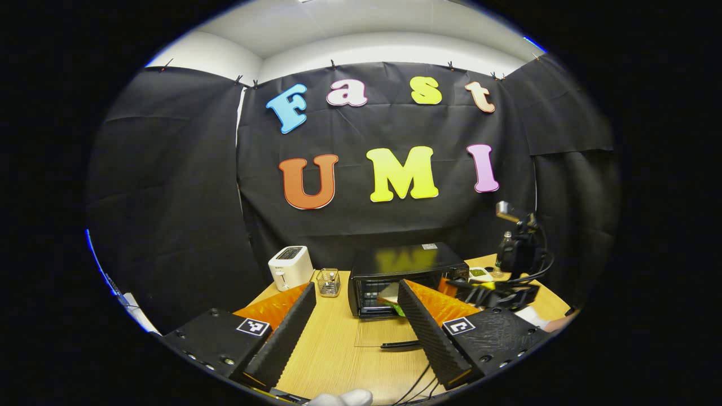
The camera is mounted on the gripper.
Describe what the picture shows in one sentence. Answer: A fisheye view shows two gripper fingers reaching over a wooden table with a black oven and a white toaster, in front of a black curtain with colourful letters on it.
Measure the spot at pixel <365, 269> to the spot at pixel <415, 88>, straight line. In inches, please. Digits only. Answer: 41.8
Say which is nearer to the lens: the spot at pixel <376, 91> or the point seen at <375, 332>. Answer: point seen at <375, 332>
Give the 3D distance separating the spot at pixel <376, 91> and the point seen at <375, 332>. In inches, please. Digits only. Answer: 47.2
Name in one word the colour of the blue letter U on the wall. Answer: Red
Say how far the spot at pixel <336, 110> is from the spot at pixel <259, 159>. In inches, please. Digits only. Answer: 19.9
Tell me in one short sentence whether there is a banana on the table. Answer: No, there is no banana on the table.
